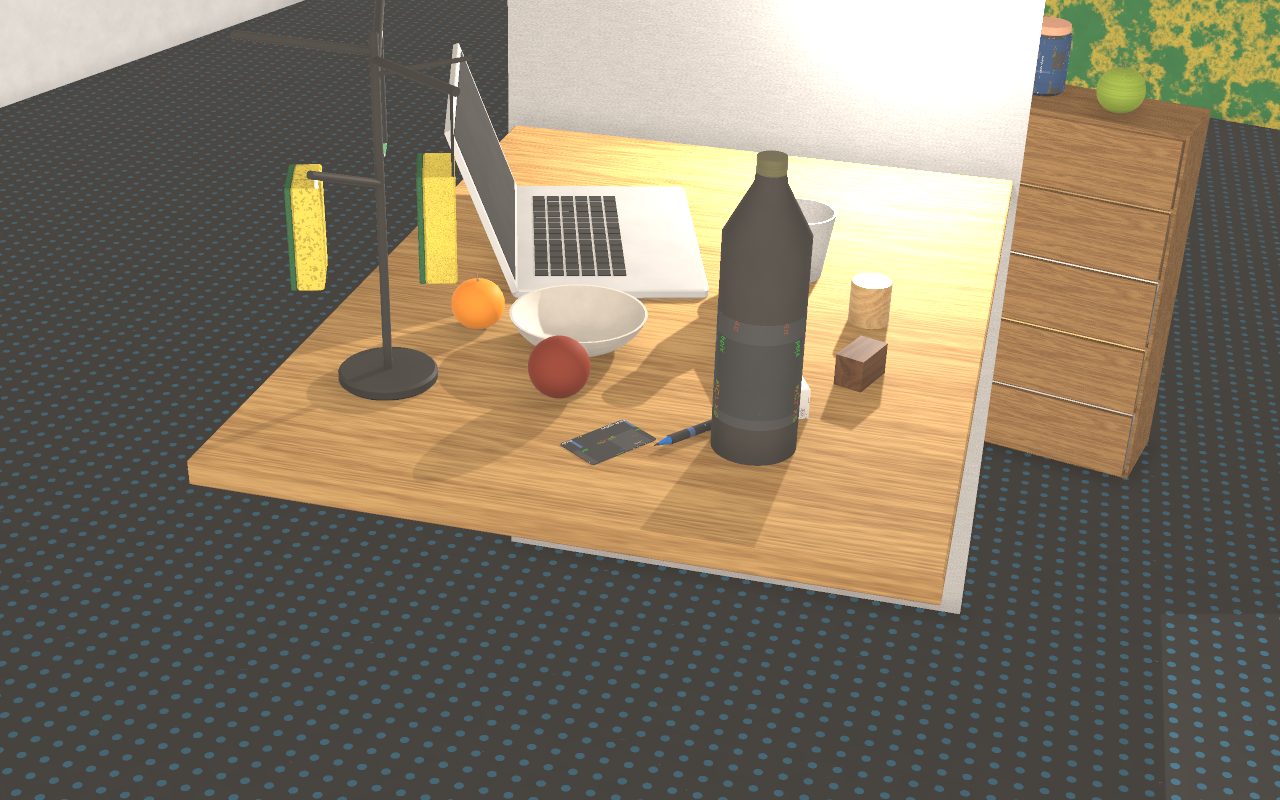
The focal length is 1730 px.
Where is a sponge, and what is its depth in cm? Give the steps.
Pixel: (305, 228)
Endpoints: (302, 164), (309, 289)
Span in the image = √((309 - 302)² + (289 - 164)²) = 125 px
Actual span ≈ 12.4 cm
Distance = focal length · actual span / span in the image = 1730 · 12.4 / 125 = 171.6 cm
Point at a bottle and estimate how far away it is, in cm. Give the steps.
Pixel: (761, 320)
Endpoints: (754, 465), (772, 151)
Span in the image = √((772 - 754)² + (465 - 151)²) = 315 px
Actual span ≈ 31.8 cm
Distance = focal length · actual span / span in the image = 1730 · 31.8 / 315 = 174.6 cm
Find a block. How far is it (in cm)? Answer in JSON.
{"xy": [860, 363], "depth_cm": 186.7}
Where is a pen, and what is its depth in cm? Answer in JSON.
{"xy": [686, 433], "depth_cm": 177.3}
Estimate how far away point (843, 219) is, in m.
2.325
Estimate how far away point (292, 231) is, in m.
1.702
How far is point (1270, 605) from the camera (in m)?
2.871
